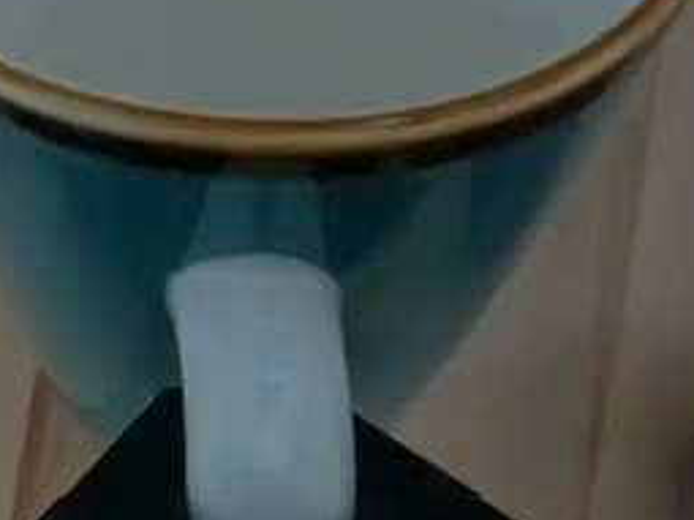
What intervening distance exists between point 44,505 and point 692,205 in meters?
0.176

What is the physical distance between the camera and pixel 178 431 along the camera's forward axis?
89 millimetres

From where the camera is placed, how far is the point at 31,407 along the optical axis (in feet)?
0.668

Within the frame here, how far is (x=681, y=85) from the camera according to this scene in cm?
24.0

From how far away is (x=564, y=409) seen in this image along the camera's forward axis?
0.750 ft

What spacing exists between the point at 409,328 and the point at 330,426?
34 millimetres

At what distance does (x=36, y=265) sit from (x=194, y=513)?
4.5cm

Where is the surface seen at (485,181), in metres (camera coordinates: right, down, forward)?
(0.014, -0.008, 0.100)

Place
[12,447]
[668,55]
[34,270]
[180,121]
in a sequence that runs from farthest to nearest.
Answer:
[668,55] > [12,447] > [34,270] > [180,121]

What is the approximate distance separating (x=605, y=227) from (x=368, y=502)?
170mm

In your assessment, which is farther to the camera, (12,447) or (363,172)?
(12,447)

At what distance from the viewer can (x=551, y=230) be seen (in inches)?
9.10

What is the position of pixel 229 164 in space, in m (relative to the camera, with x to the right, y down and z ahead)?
(-0.012, -0.009, 0.085)

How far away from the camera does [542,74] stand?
0.317ft

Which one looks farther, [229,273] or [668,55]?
[668,55]

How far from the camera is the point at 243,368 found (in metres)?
0.086

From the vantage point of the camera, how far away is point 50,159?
0.292ft

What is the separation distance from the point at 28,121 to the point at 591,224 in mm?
173

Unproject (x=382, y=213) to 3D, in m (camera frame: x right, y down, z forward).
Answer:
(0.003, -0.005, 0.095)

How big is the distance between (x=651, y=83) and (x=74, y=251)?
180mm

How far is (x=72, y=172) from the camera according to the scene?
0.089m

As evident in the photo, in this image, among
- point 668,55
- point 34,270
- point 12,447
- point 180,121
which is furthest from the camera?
point 668,55

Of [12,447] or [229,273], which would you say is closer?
[229,273]
